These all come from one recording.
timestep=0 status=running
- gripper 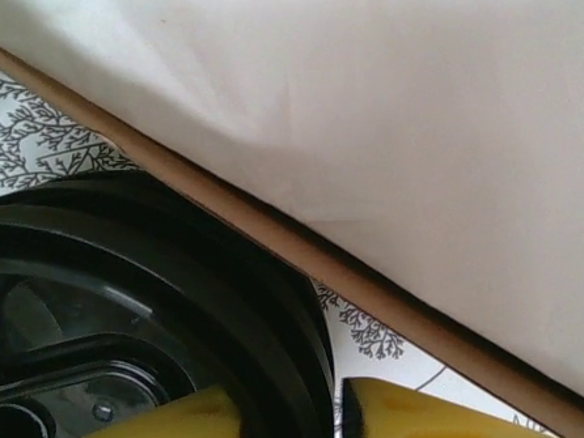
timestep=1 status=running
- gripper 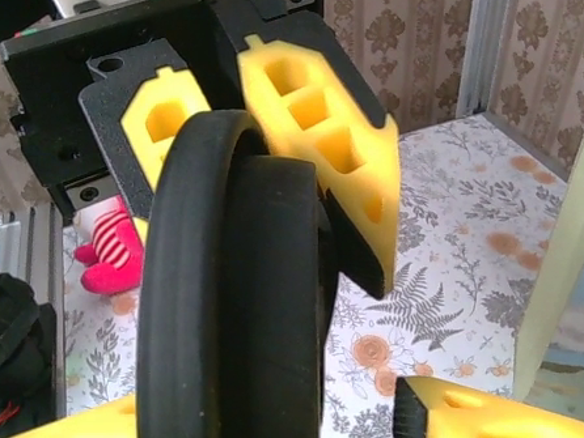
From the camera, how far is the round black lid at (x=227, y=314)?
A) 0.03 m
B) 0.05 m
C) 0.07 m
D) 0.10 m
C)
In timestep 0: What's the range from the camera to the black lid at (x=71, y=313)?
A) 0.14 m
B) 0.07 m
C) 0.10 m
C)
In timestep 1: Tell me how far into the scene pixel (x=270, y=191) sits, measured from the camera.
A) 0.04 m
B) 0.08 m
B)
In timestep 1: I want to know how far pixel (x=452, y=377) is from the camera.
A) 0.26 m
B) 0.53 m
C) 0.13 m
B)
